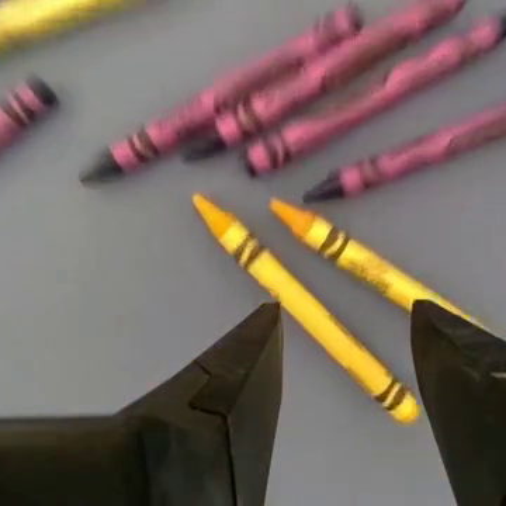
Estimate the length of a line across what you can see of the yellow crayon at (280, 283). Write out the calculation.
True size ≈ 9.4 cm
Opposite edges: (193, 197), (415, 418)
Size in the image = sqrt((415 - 193)^2 + (418 - 197)^2) = 313 px
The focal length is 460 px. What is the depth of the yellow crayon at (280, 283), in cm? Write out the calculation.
Distance = focal length * true size / size in the image = 460 * 9.4 / 313 = 13.8 cm
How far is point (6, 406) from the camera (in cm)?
14.3
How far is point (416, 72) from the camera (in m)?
0.129
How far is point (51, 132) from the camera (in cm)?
13.5
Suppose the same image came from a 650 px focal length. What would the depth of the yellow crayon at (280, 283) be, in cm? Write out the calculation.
Distance = focal length * true size / size in the image = 650 * 9.4 / 313 = 19.5 cm
